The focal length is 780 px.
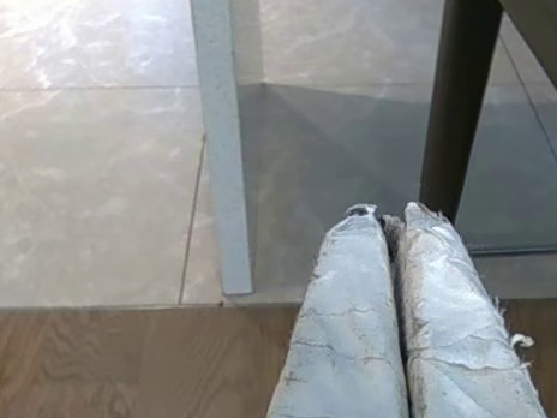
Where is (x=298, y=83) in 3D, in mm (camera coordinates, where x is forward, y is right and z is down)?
(1519, 39, -235)

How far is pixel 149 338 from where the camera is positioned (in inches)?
39.91

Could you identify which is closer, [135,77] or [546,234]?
[546,234]

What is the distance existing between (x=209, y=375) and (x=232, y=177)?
0.807 feet

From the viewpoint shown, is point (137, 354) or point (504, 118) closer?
point (137, 354)

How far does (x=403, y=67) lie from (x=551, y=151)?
369 millimetres

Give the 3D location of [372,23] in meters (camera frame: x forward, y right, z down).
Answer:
(1.721, 0.205, -0.396)

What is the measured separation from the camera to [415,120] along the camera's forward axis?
4.647 feet

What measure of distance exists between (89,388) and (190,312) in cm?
17.1

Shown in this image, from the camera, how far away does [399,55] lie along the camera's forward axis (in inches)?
63.04

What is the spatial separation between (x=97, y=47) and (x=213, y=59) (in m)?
0.87

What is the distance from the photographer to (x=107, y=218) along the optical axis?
3.976 feet

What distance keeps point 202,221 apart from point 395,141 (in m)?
0.38

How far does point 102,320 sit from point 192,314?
118mm

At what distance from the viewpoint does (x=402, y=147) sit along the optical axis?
1349 mm

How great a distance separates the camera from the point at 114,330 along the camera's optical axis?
1026 millimetres

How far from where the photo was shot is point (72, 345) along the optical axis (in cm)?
100.3

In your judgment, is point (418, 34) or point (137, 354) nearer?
point (137, 354)

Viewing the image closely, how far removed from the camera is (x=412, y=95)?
1482mm

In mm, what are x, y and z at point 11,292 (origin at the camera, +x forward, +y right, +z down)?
(1080, -363, 116)

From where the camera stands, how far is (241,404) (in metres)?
0.93
